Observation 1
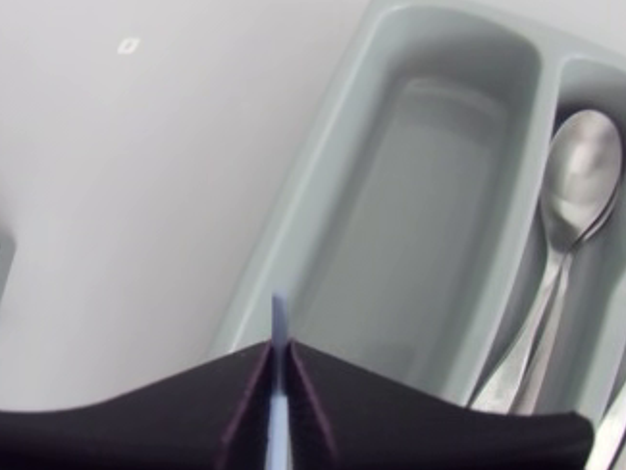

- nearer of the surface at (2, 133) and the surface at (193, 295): the surface at (193, 295)
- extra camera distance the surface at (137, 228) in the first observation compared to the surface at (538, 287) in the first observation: 5.7cm
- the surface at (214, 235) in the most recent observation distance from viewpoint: 22.8cm
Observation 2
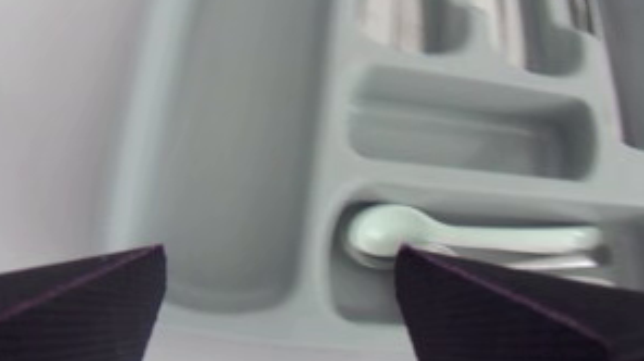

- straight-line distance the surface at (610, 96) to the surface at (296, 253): 21.5cm
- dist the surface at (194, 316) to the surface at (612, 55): 28.3cm
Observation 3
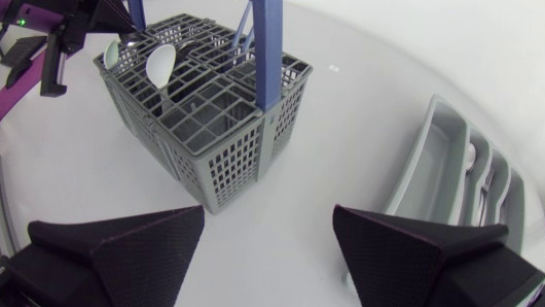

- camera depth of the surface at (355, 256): 8.2cm
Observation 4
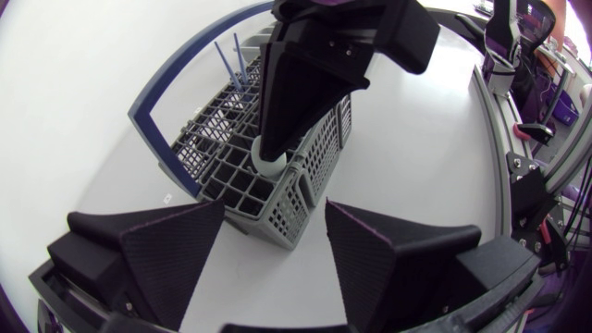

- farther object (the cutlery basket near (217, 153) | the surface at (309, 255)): the surface at (309, 255)
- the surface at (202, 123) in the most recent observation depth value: 22.2cm
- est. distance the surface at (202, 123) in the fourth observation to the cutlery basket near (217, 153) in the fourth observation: 6.0cm
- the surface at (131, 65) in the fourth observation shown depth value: 48.4cm
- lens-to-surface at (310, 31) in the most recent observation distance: 8.7cm
